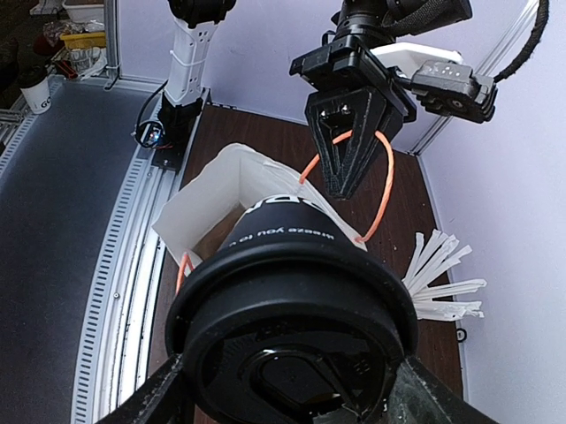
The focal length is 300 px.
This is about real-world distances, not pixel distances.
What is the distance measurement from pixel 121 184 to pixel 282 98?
1.670ft

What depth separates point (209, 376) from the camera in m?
0.08

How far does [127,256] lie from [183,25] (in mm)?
421

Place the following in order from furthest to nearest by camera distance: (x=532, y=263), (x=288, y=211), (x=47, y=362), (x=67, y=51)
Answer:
(x=67, y=51) → (x=532, y=263) → (x=47, y=362) → (x=288, y=211)

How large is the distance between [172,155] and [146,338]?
0.40 m

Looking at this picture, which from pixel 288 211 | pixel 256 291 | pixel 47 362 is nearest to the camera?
pixel 256 291

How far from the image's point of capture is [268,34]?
0.66 m

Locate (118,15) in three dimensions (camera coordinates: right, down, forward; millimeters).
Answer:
(-428, -495, 568)

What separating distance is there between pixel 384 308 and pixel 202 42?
0.50 m

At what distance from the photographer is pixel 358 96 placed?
0.645 ft

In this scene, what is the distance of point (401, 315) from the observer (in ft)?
0.29

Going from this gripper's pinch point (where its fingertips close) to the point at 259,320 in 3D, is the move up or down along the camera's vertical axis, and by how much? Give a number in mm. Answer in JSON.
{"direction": "up", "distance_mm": 26}

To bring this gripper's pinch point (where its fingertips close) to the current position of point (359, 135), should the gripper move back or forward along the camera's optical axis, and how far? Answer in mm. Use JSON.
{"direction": "forward", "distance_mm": 106}

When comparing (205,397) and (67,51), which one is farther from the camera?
(67,51)

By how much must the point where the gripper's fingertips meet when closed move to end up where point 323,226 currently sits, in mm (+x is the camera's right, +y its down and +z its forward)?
(12, -48, 22)

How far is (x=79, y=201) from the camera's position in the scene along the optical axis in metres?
0.53

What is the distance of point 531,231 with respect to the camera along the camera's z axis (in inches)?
20.61

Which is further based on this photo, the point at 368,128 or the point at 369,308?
the point at 368,128

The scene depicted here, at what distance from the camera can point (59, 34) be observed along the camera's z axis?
2.239 feet

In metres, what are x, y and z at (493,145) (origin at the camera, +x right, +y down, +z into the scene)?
(0.555, -0.174, 0.663)

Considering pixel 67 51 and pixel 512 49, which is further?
pixel 67 51

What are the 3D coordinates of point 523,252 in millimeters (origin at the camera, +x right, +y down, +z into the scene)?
(541, 97, 538)

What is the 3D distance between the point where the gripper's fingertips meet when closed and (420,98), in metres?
0.18

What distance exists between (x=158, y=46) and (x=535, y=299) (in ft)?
3.60

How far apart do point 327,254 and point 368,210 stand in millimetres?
699

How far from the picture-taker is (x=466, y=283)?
47.9 centimetres

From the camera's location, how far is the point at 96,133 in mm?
618
